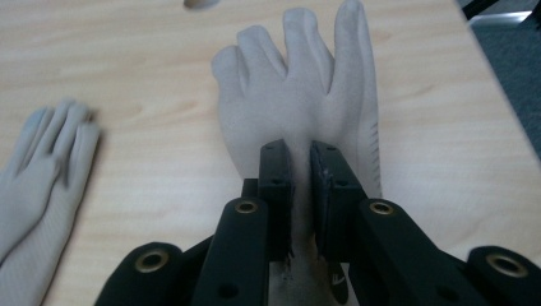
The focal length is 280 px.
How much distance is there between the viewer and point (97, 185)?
0.20 m

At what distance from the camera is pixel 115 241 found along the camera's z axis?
178 mm

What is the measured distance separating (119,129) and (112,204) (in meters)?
0.07

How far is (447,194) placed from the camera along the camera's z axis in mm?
160

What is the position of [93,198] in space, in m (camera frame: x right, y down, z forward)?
(-0.127, 0.033, 0.198)

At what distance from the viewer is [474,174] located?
163mm

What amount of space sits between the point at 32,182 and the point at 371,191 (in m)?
0.23

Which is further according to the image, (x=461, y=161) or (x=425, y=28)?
(x=425, y=28)

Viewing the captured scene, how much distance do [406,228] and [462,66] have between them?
202 millimetres

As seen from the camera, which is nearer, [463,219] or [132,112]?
[463,219]

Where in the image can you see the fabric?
(300,96)

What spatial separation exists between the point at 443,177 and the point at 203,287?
0.541ft

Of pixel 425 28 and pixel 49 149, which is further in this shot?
pixel 425 28

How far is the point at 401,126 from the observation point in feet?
0.62

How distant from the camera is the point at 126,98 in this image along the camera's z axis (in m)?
0.25

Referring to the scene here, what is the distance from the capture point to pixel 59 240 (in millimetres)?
180

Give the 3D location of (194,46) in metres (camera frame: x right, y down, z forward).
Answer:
(-0.075, -0.105, 0.273)

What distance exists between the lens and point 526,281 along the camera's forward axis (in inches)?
1.92
